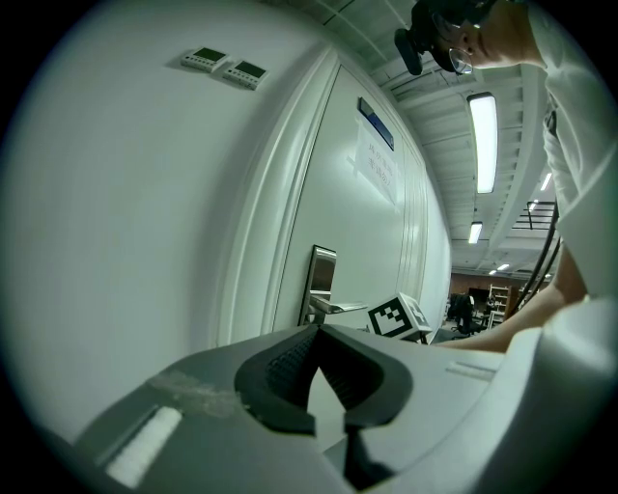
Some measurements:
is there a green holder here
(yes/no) no
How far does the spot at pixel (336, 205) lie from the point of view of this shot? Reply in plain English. Judging by eye, the spot at pixel (336, 205) is 36.4 cm from the camera.
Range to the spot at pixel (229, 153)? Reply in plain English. Measured from the camera, the spot at pixel (229, 153) is 20.6 cm away.
